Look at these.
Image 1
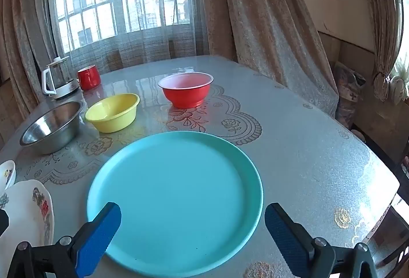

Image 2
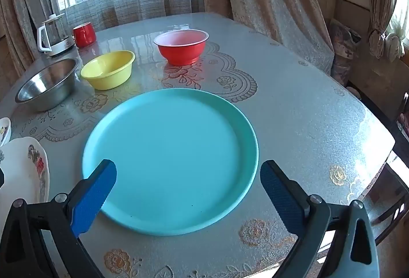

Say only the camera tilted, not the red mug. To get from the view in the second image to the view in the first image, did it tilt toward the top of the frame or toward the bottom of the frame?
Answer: toward the top of the frame
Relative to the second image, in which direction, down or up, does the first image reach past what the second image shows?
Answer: up
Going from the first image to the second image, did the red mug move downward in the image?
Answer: no
